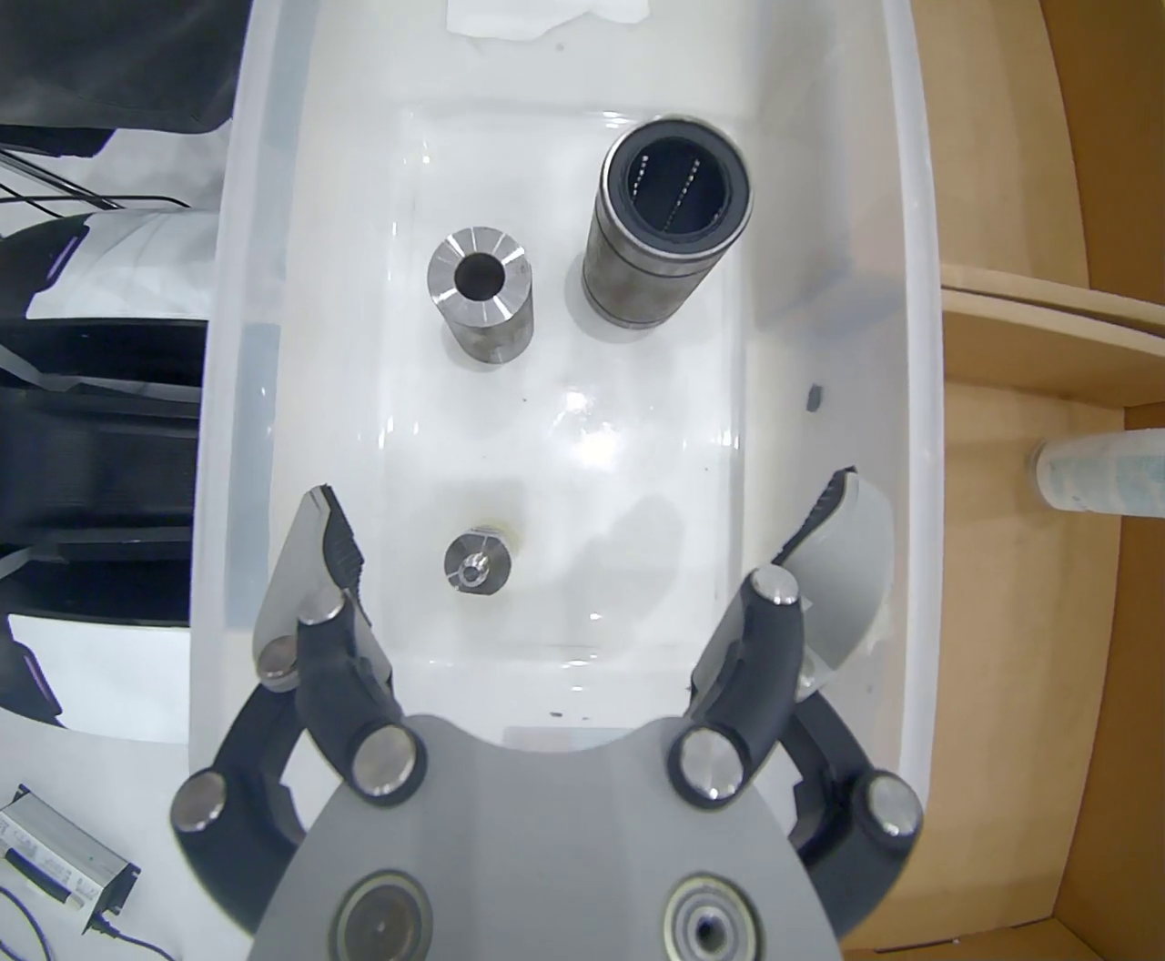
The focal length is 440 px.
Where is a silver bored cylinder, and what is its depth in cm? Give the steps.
Pixel: (479, 271)
Edge pixels: (431, 296), (532, 294)
Span in pixels = √((532 - 431)² + (296 - 294)²) = 101 px
True span ≈ 3.6 cm
Depth = focal length × true span / span in pixels = 440 × 3.6 / 101 = 15.7 cm
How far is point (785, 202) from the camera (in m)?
0.181
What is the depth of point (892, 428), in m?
0.120
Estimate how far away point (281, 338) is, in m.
0.131
